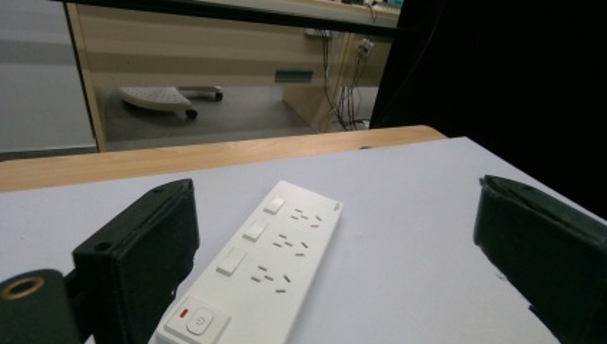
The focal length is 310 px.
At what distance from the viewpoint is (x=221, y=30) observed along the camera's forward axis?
136.7 centimetres

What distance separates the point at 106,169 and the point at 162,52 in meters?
1.094

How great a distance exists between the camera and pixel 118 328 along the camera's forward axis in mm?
60

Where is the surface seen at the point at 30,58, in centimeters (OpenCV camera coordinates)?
(-96.5, -40.3, 109.0)

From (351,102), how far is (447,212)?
1.562 metres

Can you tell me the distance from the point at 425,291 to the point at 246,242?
188mm

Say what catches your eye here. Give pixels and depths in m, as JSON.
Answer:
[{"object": "strip", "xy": [268, 258], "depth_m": 0.282}]

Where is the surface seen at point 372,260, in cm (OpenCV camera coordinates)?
(7.5, 9.6, 33.8)

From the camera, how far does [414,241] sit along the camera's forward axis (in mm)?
375

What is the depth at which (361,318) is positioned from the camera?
277 millimetres

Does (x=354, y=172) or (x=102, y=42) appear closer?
(x=354, y=172)

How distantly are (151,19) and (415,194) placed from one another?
49.73 inches

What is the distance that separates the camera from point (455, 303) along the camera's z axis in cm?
31.1

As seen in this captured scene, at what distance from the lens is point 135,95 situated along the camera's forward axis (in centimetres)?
177.0

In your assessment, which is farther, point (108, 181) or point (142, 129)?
point (142, 129)

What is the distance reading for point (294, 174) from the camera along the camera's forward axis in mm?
447

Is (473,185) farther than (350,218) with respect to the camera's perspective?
Yes

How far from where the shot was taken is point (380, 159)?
0.528 meters
